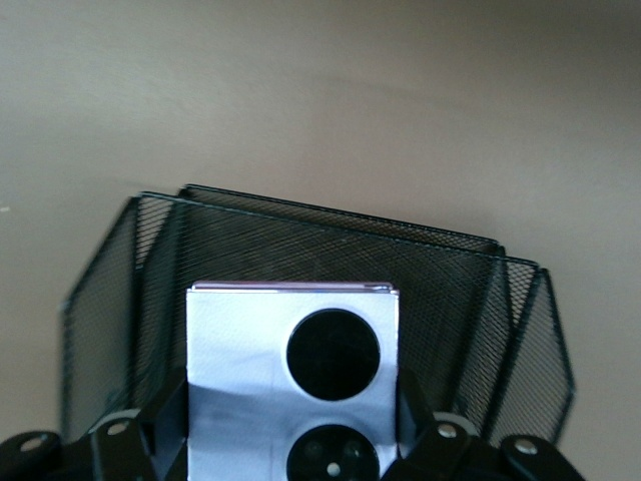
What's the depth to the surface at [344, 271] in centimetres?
It's roughly 30.2 centimetres from the lens.
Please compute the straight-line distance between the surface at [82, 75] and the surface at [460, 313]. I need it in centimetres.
It comes to 33.5 centimetres.
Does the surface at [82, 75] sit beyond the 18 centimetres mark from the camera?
yep
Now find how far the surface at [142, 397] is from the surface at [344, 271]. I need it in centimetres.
Straight line: 17.0 centimetres.
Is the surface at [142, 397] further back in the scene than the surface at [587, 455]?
nope
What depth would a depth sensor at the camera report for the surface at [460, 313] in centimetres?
Its depth is about 30.7 centimetres.
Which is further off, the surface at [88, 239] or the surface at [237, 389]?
The surface at [88, 239].
